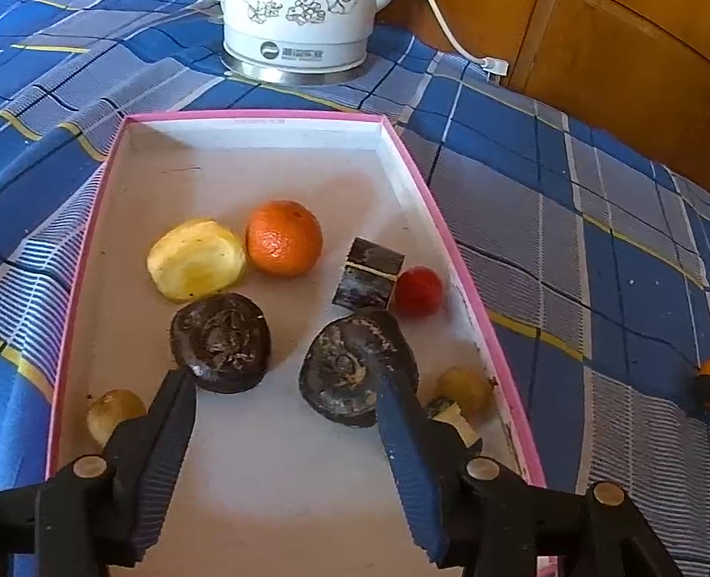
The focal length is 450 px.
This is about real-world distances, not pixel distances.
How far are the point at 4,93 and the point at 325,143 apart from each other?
0.336m

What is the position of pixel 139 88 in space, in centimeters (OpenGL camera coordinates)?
(-18.1, 17.2, -32.2)

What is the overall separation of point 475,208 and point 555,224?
0.253 ft

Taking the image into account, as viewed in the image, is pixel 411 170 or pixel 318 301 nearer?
pixel 318 301

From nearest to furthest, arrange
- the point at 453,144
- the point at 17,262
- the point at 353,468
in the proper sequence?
the point at 353,468, the point at 17,262, the point at 453,144

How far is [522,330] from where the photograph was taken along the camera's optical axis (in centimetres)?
25.1

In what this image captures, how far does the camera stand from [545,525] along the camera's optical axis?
71 millimetres

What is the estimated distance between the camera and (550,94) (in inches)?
19.82

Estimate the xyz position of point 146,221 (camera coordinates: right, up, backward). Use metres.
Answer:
(-0.121, 0.039, -0.238)

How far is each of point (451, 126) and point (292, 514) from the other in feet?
1.117

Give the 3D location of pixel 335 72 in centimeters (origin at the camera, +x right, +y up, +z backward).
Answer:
(-1.3, 20.3, -38.7)

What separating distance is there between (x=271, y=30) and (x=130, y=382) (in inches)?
12.47

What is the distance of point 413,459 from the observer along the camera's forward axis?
0.296 ft

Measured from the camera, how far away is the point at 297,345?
8.27 inches

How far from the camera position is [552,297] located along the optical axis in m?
0.277

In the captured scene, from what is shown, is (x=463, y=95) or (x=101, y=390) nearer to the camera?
(x=101, y=390)

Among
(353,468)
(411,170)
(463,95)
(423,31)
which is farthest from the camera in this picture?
(423,31)

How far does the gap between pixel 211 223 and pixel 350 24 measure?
26.2cm

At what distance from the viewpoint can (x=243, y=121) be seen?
28.4 centimetres

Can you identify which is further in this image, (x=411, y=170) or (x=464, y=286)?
(x=411, y=170)

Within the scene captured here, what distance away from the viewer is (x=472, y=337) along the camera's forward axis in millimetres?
215

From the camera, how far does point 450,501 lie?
76 millimetres

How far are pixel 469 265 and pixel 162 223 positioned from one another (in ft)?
0.616
